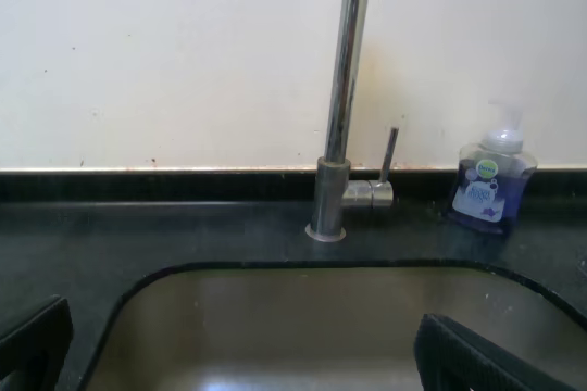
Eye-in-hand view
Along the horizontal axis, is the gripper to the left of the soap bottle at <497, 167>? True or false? true
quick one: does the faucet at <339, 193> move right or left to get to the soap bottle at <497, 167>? right
